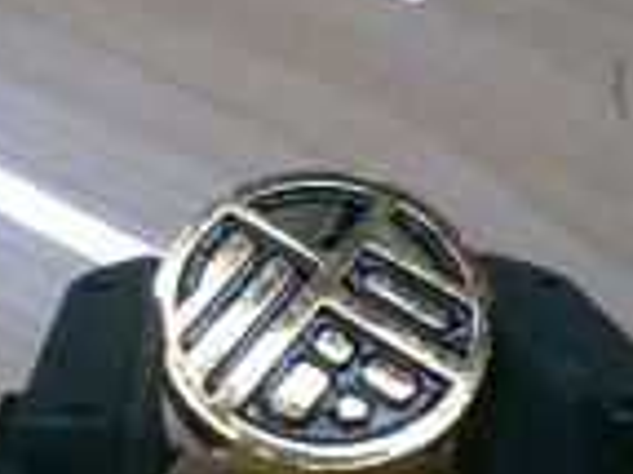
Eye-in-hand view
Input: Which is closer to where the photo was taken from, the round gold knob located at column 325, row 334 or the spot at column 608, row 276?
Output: round gold knob located at column 325, row 334
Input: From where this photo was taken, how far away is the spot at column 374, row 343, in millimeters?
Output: 82
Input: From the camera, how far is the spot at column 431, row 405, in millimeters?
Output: 79
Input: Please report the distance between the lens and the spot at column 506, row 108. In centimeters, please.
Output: 14.6
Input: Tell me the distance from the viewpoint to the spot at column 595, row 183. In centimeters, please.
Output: 13.9
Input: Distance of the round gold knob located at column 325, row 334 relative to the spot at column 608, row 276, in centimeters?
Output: 6.2
